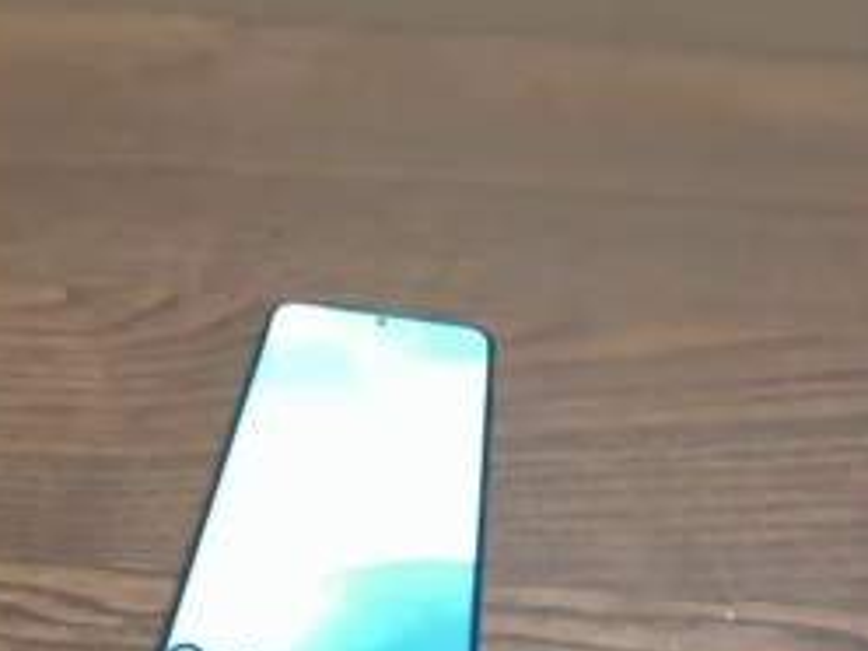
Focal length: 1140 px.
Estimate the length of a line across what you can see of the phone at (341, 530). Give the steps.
Actual span ~ 7.2 cm
Edges: (213, 507), (481, 557)
Span in pixels = sqrt((481 - 213)**2 + (557 - 507)**2) = 273 px
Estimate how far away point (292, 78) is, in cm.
55.5
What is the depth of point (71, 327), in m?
0.384
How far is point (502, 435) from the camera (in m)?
0.349
